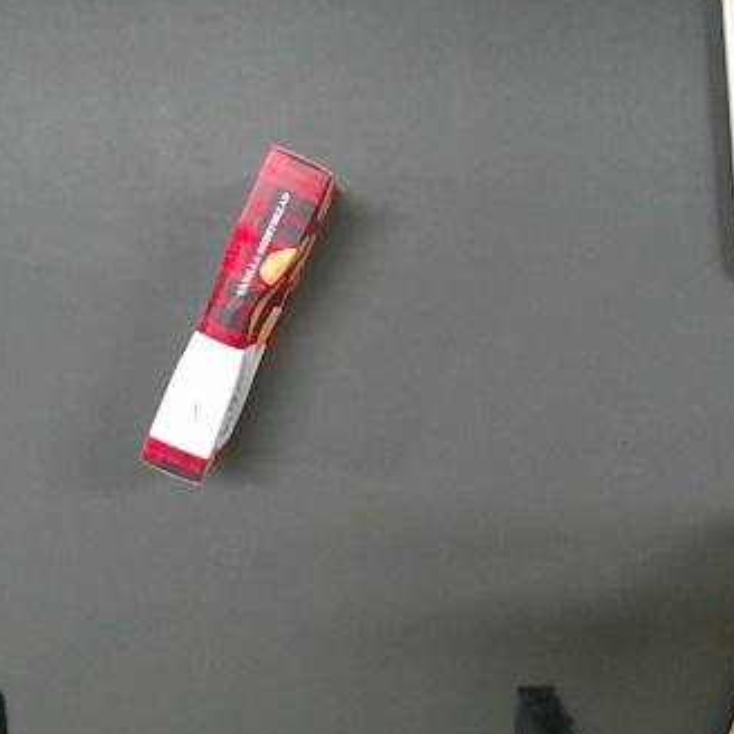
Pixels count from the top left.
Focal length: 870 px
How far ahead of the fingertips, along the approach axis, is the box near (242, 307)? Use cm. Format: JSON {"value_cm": 37.5}
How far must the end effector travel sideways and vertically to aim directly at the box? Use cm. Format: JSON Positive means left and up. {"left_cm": 3.2, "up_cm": 5.7}
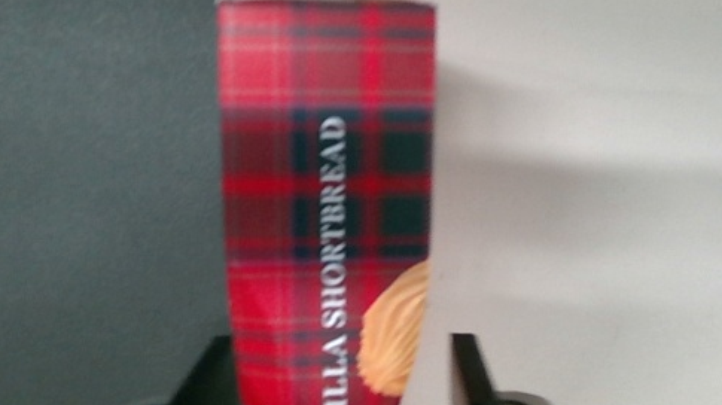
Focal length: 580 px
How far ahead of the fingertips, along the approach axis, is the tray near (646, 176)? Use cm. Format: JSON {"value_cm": 6.8}
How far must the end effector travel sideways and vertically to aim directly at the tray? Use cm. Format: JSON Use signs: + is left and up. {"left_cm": -11.6, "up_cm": 3.8}
